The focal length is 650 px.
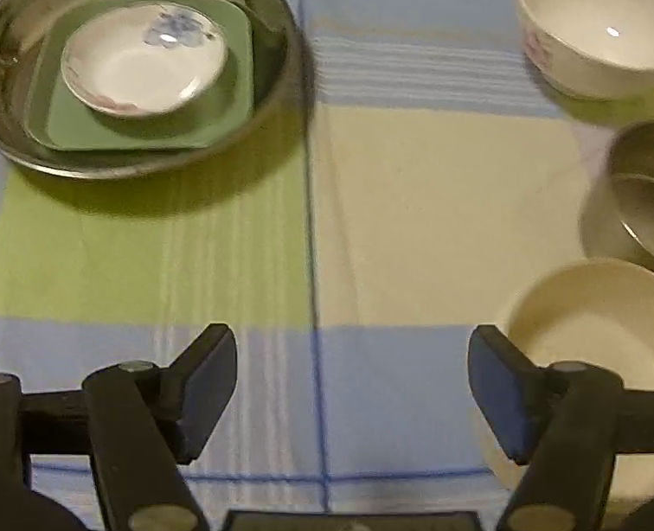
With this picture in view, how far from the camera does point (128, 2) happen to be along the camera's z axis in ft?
1.34

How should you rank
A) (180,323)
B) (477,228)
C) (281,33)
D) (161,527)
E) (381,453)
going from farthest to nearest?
(281,33) → (477,228) → (180,323) → (381,453) → (161,527)

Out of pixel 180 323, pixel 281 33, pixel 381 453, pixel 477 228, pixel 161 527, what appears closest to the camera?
pixel 161 527

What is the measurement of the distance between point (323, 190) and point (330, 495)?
16.7 cm

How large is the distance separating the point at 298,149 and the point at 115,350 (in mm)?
158

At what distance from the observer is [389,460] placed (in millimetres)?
286

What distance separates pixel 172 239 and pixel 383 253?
11.2cm

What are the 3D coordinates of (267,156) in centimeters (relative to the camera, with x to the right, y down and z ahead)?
(-3.5, -6.2, 36.9)

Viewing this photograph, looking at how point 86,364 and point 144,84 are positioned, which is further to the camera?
point 144,84

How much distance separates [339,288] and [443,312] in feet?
0.18

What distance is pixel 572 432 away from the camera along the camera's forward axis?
82mm

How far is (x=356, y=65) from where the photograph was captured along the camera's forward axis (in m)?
0.41

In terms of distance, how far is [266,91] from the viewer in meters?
0.37

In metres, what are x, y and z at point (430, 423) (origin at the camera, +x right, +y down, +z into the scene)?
(0.048, 0.075, 0.295)

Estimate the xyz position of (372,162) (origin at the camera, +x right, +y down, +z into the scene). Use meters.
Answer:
(0.026, -0.060, 0.372)

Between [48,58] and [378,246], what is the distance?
0.25 meters

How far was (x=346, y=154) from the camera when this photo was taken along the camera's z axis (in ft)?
1.22

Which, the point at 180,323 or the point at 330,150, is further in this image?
the point at 330,150

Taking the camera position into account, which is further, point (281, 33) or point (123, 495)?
point (281, 33)

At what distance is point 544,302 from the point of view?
11.57 inches

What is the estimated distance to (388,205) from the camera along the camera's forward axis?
357 millimetres

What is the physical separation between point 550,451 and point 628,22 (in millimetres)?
416

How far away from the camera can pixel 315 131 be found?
1.256 feet
